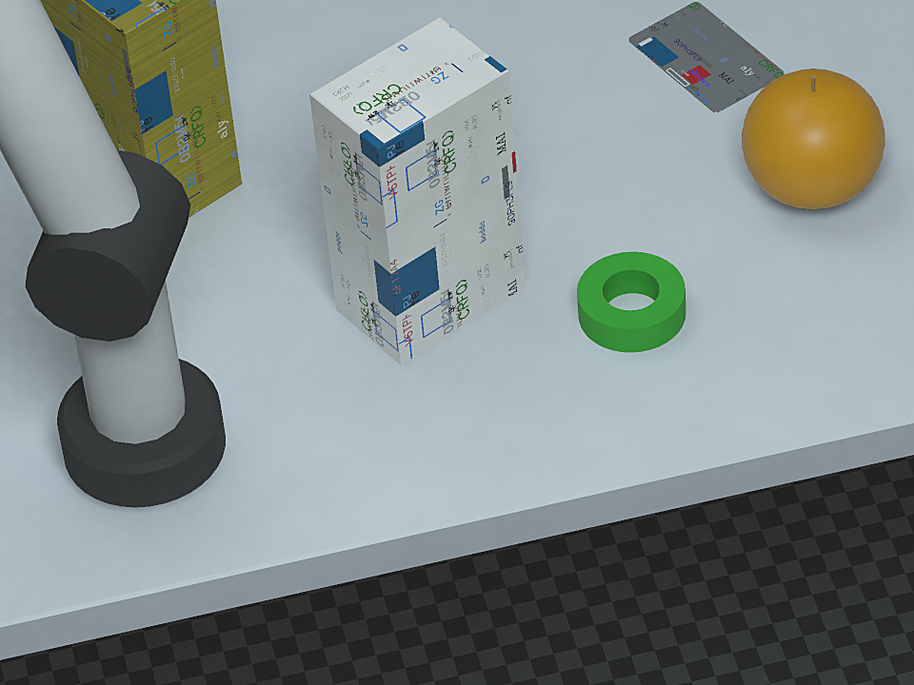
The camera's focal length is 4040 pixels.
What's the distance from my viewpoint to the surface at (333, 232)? It's 7.4 feet away.
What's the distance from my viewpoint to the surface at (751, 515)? It's 10.6 feet away.
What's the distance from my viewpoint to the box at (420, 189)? It's 7.2 feet away.
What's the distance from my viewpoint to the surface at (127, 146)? It's 7.6 feet away.
